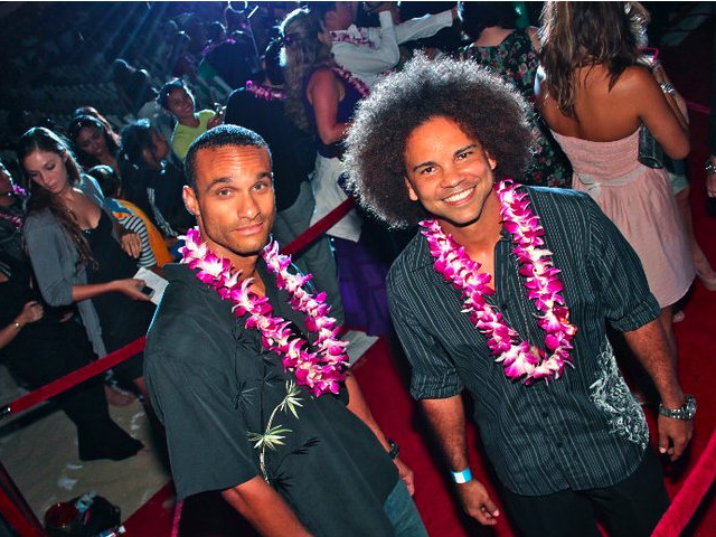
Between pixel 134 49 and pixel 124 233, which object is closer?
pixel 124 233

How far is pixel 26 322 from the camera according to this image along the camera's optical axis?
151 inches

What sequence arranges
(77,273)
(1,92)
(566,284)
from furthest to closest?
(1,92)
(77,273)
(566,284)

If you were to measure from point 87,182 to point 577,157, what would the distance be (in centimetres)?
278

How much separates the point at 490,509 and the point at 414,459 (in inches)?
55.7

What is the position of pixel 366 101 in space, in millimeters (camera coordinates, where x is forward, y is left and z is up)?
(2119, -28, 546)

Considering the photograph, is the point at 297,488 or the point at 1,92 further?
the point at 1,92

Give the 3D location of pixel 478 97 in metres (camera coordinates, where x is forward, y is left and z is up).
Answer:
(1.95, -0.36, 0.51)

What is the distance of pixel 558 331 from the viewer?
187 centimetres

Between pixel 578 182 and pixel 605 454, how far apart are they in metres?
1.34

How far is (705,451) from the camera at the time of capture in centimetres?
176

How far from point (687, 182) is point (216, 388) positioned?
8.95ft

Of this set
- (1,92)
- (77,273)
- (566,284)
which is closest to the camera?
(566,284)

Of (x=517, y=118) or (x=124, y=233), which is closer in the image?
(x=517, y=118)

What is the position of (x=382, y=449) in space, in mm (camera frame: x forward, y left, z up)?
(2216, -82, -617)

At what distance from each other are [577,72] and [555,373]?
1212 millimetres

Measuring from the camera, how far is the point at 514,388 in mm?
1950

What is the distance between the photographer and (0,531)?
3268 mm

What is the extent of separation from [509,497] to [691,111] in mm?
5231

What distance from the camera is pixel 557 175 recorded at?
338cm

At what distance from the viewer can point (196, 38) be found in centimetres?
850

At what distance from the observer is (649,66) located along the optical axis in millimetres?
2472

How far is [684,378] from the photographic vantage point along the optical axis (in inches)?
135
